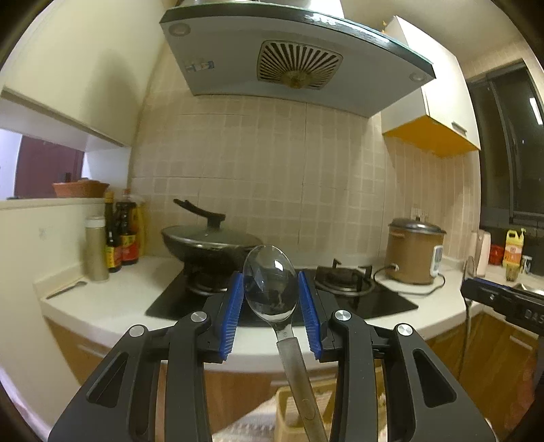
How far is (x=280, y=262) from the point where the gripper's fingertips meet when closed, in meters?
0.01

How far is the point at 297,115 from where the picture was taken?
2.878 feet

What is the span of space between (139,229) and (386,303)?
0.98 m

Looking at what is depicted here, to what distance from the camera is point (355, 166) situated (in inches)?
36.87

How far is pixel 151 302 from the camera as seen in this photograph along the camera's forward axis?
0.44m

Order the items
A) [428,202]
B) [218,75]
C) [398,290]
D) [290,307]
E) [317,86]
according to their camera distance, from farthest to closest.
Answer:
1. [428,202]
2. [317,86]
3. [218,75]
4. [398,290]
5. [290,307]

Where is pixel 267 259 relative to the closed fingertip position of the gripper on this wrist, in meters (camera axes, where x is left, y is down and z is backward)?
(0.003, -0.012, -0.010)

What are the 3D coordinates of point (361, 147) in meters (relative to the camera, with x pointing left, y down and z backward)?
(-0.452, -0.394, -0.931)

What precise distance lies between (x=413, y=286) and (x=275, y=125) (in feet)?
2.94

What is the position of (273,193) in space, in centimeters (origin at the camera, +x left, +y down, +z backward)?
(-0.8, -13.7, -90.3)

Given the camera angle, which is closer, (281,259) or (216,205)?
(281,259)

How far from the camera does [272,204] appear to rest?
907mm

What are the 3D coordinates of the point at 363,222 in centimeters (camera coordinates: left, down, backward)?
(-45.7, -1.5, -97.0)

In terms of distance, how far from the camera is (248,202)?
89.3 cm

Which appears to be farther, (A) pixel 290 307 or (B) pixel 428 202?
(B) pixel 428 202

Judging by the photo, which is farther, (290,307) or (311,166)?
(311,166)

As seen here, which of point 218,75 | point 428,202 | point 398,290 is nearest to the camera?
point 398,290

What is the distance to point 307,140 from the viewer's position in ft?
2.94

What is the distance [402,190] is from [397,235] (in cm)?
41.1

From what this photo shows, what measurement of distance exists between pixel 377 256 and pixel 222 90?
112.6 centimetres

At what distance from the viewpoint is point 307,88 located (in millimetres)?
788

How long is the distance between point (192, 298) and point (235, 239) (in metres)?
0.20

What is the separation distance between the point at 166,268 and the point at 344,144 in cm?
95.4

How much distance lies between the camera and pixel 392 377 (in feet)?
0.17

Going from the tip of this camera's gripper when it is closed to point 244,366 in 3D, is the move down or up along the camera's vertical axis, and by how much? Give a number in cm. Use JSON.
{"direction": "down", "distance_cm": 22.4}

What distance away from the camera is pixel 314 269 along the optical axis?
84.0 cm

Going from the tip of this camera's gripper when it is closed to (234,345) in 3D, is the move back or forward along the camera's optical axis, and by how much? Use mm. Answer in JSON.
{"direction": "forward", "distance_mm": 208}
